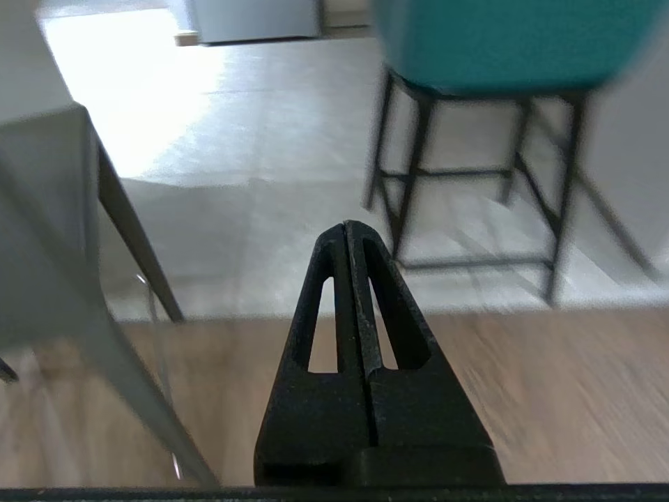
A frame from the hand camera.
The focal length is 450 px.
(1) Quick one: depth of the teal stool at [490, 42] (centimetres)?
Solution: About 63.9 cm.
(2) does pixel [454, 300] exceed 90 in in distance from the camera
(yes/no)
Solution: No.
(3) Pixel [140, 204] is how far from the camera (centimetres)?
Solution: Its depth is about 140.7 cm.
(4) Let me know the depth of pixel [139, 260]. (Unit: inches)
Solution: 34.7 in, roughly.
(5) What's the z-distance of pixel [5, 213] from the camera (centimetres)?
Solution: About 31.6 cm from the camera.
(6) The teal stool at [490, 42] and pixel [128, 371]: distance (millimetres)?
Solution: Around 638 mm, point to point.
